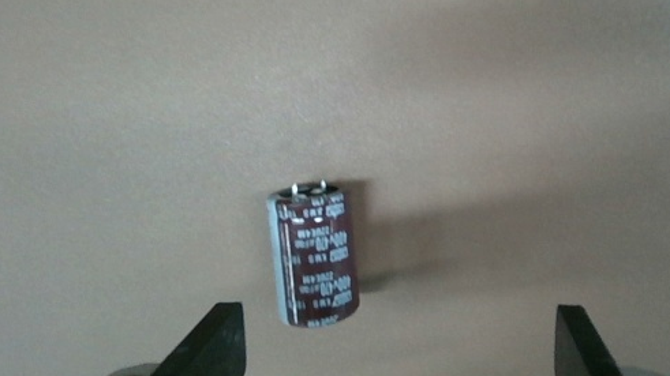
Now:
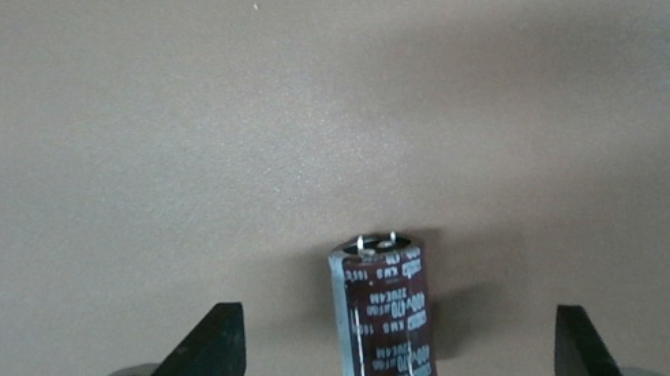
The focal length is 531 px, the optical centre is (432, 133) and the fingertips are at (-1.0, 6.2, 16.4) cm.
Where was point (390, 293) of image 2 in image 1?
[315, 230]
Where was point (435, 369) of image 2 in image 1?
[358, 296]
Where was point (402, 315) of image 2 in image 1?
[325, 249]
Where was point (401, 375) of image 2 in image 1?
[324, 298]
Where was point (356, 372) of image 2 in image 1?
[287, 296]
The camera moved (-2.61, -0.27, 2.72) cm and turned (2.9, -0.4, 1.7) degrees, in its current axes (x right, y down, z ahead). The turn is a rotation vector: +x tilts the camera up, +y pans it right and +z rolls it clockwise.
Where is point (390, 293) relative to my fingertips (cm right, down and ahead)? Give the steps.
Match in image 1: (315, 230)
Lens distortion: small
Without the rotation = (315, 230) rotated by (-2.9, 0.4, -1.7) degrees = (321, 261)
Disparity in x = 321 - 390 = -69 px
Pixels from centre = 321 - 432 = -111 px
Depth = (focal length * move right - pixels from centre * move ahead) / disparity = (531 * (-2.61) - (-111) * 2.72) / (-69) = (-1385.91 - (-301.92)) / (-69) = -1083.99 / (-69) = 15.7 cm
Right of the camera = (x - centre x) * depth / focal length = (390 - 432) * 15.7 / 531 = -1.2 cm
Down from the camera = (y - centre y) * depth / focal length = (293 - 133) * 15.7 / 531 = 4.7 cm
Offset = (right, down, depth) - fingertips = (-1.2, 4.7, 15.7) - (-1.0, 6.2, 16.4) = (-0.2, -1.5, -0.7) cm
If I closed now, would that point be between the fingertips? maybe
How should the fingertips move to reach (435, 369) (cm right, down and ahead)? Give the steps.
Match in image 1: (358, 296)
Lens distortion: small
Without the rotation = (358, 296) rotated by (-2.9, 0.4, -1.7) degrees = (366, 328)
Disparity in x = 366 - 435 = -69 px
Pixels from centre = 366 - 432 = -66 px
Depth = (focal length * move right - pixels from centre * move ahead) / disparity = (531 * (-2.61) - (-66) * 2.72) / (-69) = (-1385.91 - (-179.52)) / (-69) = -1206.39 / (-69) = 17.5 cm
Right of the camera = (x - centre x) * depth / focal length = (435 - 432) * 17.5 / 531 = 0.1 cm
Down from the camera = (y - centre y) * depth / focal length = (369 - 133) * 17.5 / 531 = 7.8 cm
Offset = (right, down, depth) - fingertips = (0.1, 7.8, 17.5) - (-1.0, 6.2, 16.4) = (1.1, 1.6, 1.1) cm
If I closed now, would that point be between the fingertips? maybe
